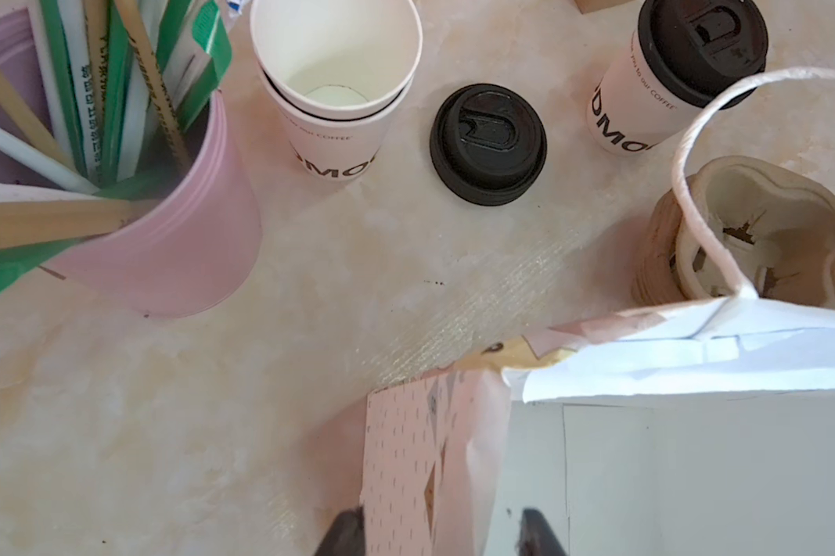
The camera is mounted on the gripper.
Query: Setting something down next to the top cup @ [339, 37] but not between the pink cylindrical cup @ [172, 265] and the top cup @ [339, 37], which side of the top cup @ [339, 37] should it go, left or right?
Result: right
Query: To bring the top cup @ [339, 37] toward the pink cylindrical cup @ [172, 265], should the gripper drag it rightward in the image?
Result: no
